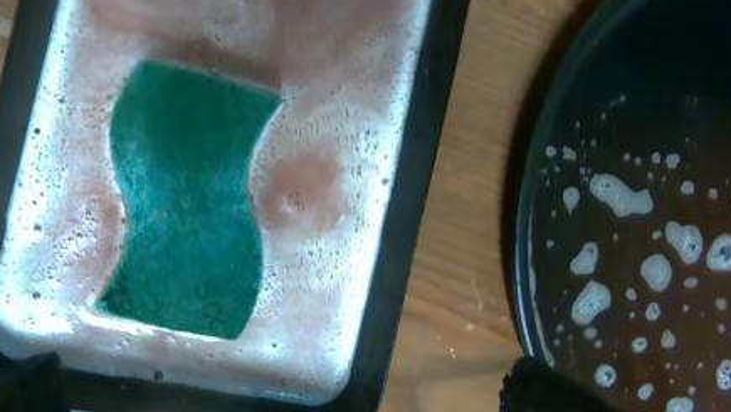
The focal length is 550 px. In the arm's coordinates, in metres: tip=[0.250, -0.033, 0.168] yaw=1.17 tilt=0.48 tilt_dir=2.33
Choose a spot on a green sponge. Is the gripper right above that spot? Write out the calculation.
Green sponge: pixel (192, 199)
Where the gripper would land: (211, 252)
Offset right in the picture ≈ -0.010 m
Offset up in the picture ≈ 0.025 m
Picture right, in the arm's axes = (cos(yaw), sin(yaw)) = (cos(1.17), sin(1.17)) = (0.390, 0.921)
Picture up, in the arm's axes = (-sin(yaw), cos(yaw)) = (-0.921, 0.390)
Move = offset right * picture right + offset up * picture up = -0.010 * (0.390, 0.921) + 0.025 * (-0.921, 0.390) = (-0.027, 0.001) m
Target = tip + move = (0.250, -0.033) + (-0.027, 0.001) = (0.223, -0.032) m
Length of the move = sqrt((-0.027)^2 + 0.001^2) = 0.027 m
Lined up (within 0.02 m)? 0.027 >= 0.02, so no
